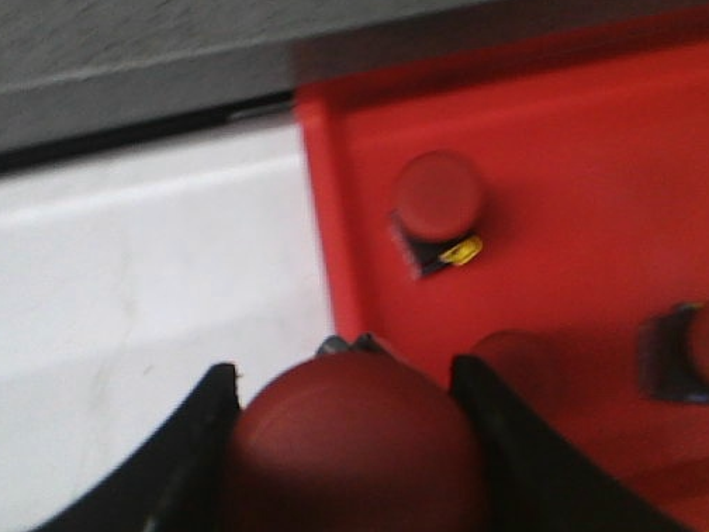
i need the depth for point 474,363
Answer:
11.2 cm
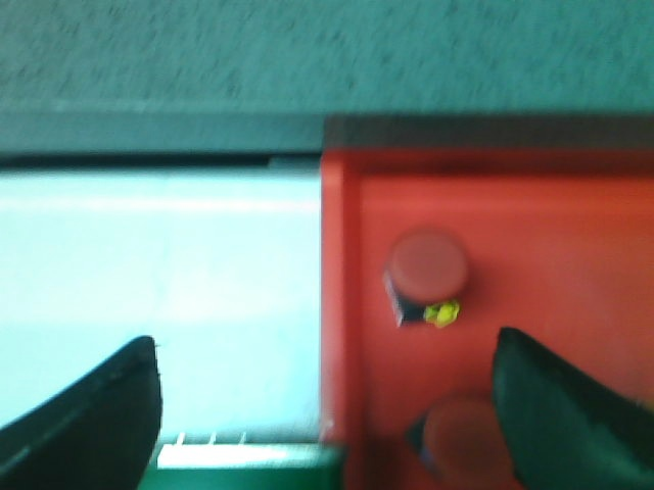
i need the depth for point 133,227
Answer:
32.9 cm
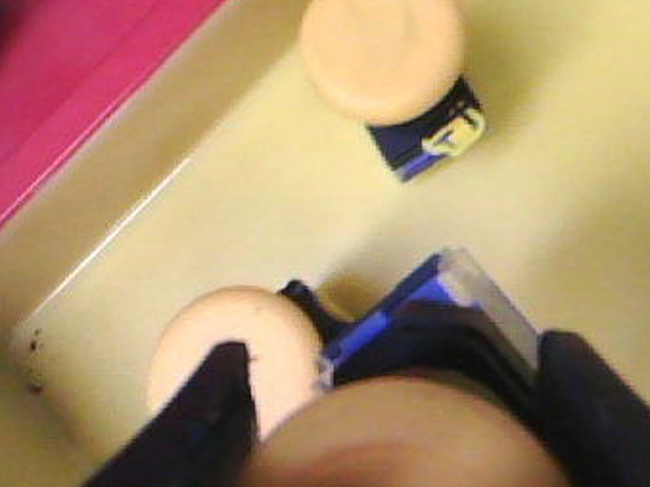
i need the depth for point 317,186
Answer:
28.1 cm
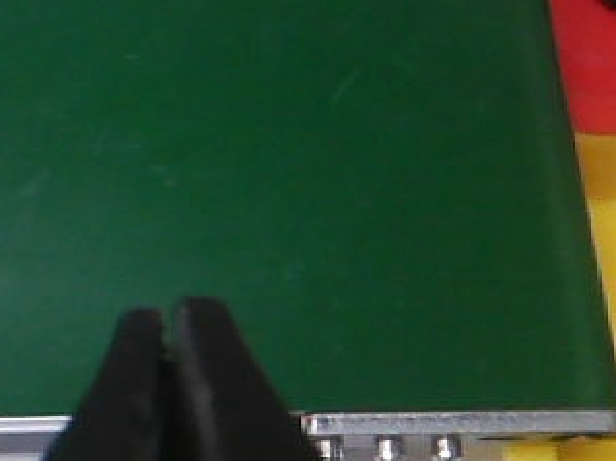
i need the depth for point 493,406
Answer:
25.7 cm
